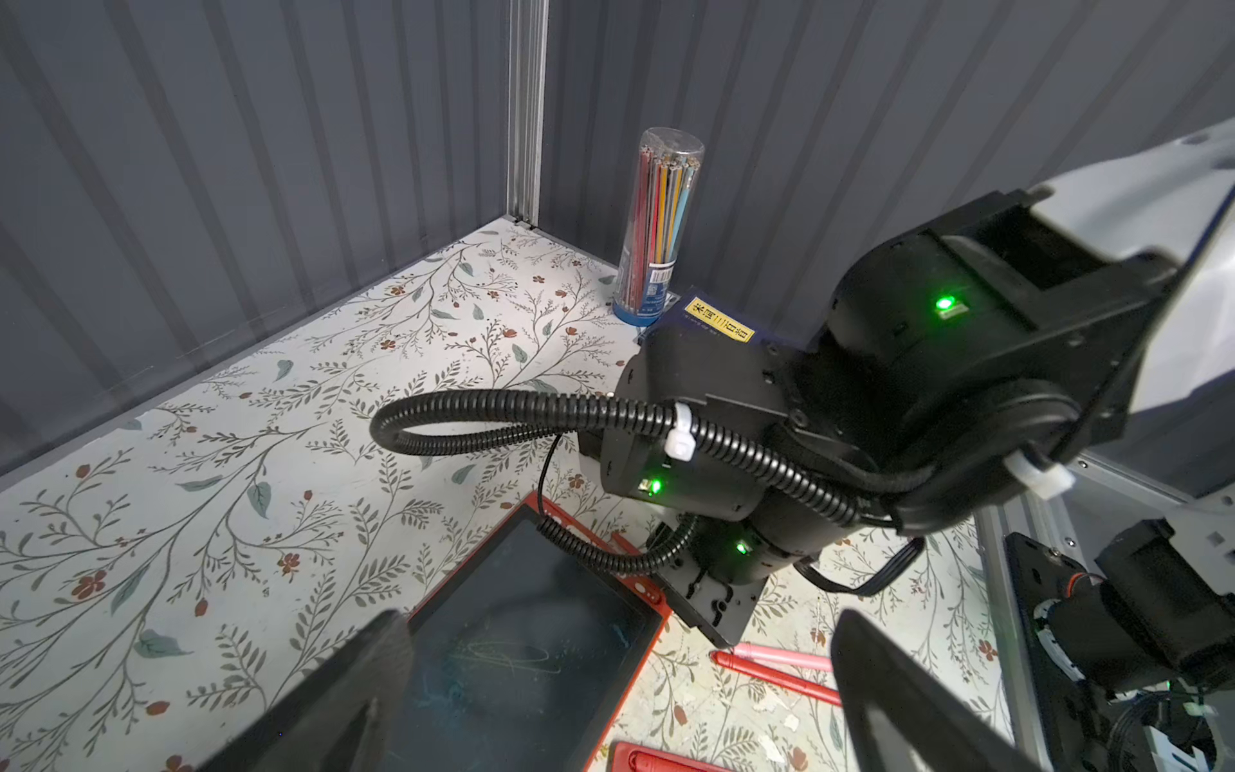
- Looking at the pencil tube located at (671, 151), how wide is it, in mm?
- My estimate is 60 millimetres.
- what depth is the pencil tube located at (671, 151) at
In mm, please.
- It's roughly 439 millimetres from the lens.
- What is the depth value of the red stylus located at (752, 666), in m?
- Approximately 0.308 metres.
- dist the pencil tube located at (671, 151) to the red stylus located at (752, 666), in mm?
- Somewhere around 432 millimetres.
